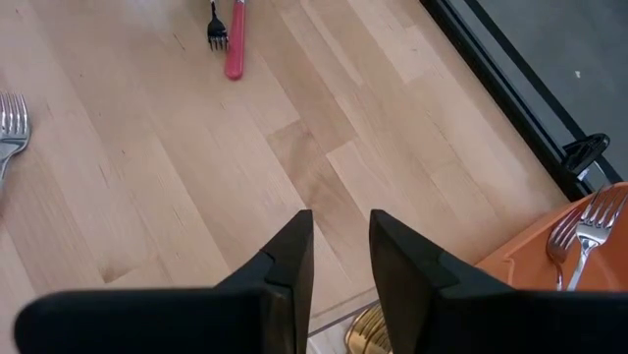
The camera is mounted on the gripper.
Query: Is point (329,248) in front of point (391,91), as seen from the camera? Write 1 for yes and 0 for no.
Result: 1
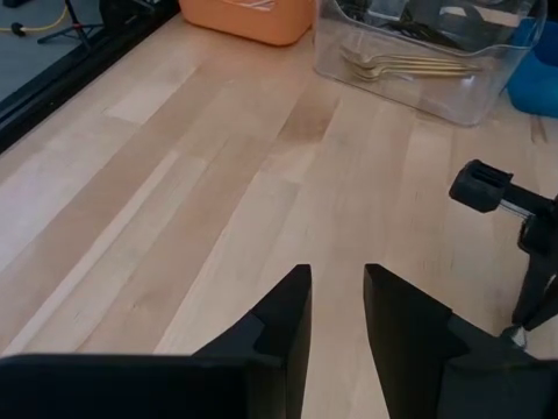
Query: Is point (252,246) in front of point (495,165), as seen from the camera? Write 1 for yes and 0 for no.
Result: 1
